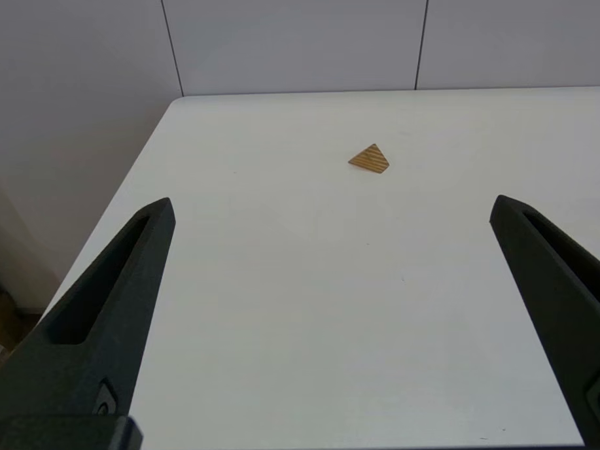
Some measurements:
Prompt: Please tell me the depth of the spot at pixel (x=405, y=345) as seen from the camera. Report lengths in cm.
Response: Its depth is about 33 cm.

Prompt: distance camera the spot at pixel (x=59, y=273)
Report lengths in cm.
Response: It's 107 cm away.

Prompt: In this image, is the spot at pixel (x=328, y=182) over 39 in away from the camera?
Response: No.

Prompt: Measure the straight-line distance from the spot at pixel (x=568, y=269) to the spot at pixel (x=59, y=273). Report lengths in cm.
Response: I'd say 119 cm.

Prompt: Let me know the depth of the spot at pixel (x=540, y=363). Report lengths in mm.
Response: Its depth is about 317 mm.

